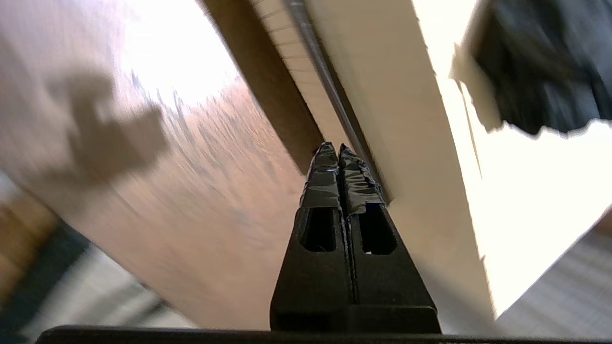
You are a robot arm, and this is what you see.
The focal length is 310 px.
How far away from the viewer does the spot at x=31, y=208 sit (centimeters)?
48.7 centimeters

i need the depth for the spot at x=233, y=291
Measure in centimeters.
69.2 centimeters

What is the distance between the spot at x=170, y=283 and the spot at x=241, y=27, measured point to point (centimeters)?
51.4 centimeters

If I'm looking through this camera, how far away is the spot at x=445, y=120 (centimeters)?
24.8 centimeters

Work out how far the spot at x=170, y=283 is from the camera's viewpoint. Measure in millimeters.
619 millimeters

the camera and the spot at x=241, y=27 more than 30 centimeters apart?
Yes

